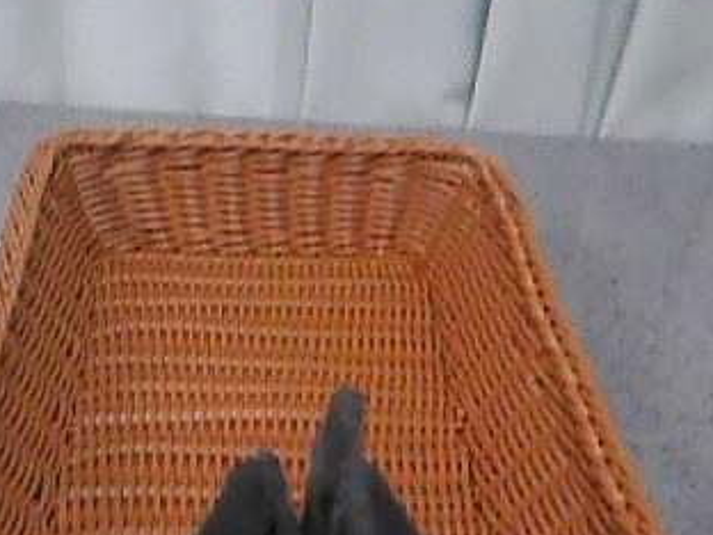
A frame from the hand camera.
How far is the spot at (236,19) to the spot at (627,147)?
(A) 79.3in
(B) 41.2in
(C) 21.4in
(D) 11.1in

(D)

More than 24in between the camera and the spot at (682,520)?
(A) Yes
(B) No

(B)

Estimate the true distance between the spot at (577,202) and the spot at (291,227).
(A) 4.9in
(B) 8.1in

(B)

What's the depth of the spot at (508,286) in this frame?
(A) 161.8in
(B) 80.9in
(C) 40.5in
(D) 20.2in

(D)

